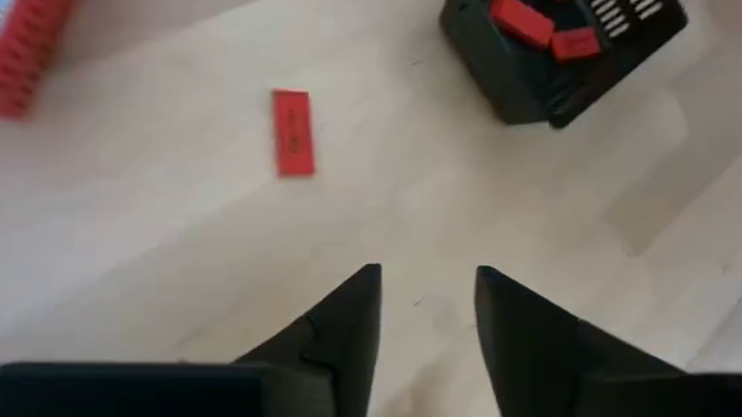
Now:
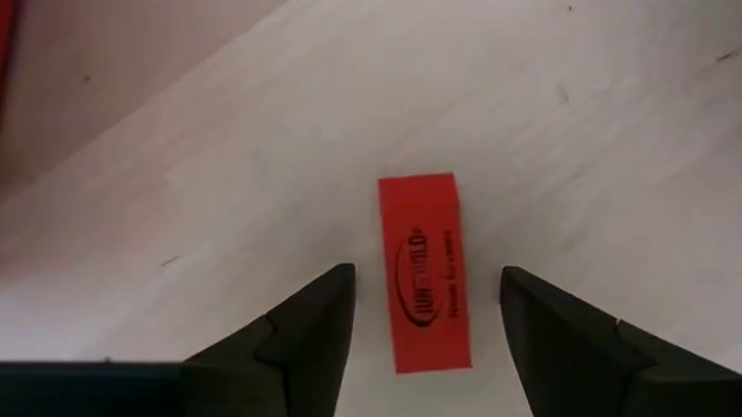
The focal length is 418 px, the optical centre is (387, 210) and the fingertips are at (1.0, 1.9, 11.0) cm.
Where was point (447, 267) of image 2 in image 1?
[304, 128]
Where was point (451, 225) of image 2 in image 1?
[306, 111]
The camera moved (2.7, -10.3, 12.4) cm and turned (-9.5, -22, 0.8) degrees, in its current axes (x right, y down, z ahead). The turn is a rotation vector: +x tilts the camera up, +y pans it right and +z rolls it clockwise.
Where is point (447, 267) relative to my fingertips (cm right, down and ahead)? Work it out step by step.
In image 1: (304, 128)
Lens distortion: small
With the camera's turn undone = (304, 128) rotated by (9.5, 22, -0.8) degrees = (465, 52)
Parallax in y = 52 - 267 = -215 px
Pixels from centre = 52 - 210 = -158 px
Depth = (focal length × move down - pixels from centre × move ahead) / parallax = (418 × (-10.3) - (-158) × 12.4) / (-215) = (-4305.4 - (-1959.2)) / (-215) = -2346.2 / (-215) = 10.9 cm
Right of the camera = (x - centre x) × depth / focal length = (447 - 387) × 10.9 / 418 = 1.6 cm
Down from the camera = (y - centre y) × depth / focal length = (267 - 210) × 10.9 / 418 = 1.5 cm
From the fingertips = (right, down, depth) - fingertips = (1.6, 1.5, 10.9) - (1.0, 1.9, 11.0) = (0.6, -0.4, -0.1) cm
If I closed now, would that point be between the fingertips? yes
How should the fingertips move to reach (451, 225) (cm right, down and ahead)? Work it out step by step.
In image 1: (306, 111)
Lens distortion: small
With the camera's turn undone = (306, 111) rotated by (9.5, 22, -0.8) degrees = (467, 33)
Parallax in y = 33 - 225 = -192 px
Pixels from centre = 33 - 210 = -177 px
Depth = (focal length × move down - pixels from centre × move ahead) / parallax = (418 × (-10.3) - (-177) × 12.4) / (-192) = (-4305.4 - (-2194.8)) / (-192) = -2110.6 / (-192) = 11.0 cm
Right of the camera = (x - centre x) × depth / focal length = (451 - 387) × 11.0 / 418 = 1.7 cm
Down from the camera = (y - centre y) × depth / focal length = (225 - 210) × 11.0 / 418 = 0.4 cm
From the fingertips = (right, down, depth) - fingertips = (1.7, 0.4, 11.0) - (1.0, 1.9, 11.0) = (0.7, -1.5, 0.0) cm
If I closed now, would that point be between the fingertips? maybe
